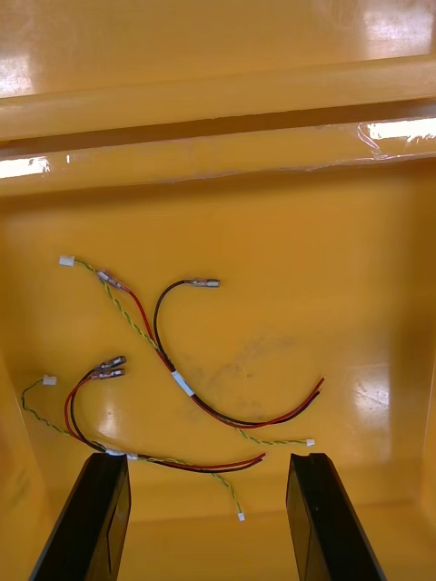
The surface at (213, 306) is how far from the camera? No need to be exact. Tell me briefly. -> The camera is 9 in from the surface at (213, 306).
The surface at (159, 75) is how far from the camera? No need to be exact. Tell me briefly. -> The camera is 7 in from the surface at (159, 75).
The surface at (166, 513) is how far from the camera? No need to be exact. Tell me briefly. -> The camera is 12 in from the surface at (166, 513).
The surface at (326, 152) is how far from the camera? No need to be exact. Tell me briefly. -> The camera is 6 in from the surface at (326, 152).
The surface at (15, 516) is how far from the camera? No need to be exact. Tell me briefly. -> The camera is 10 in from the surface at (15, 516).
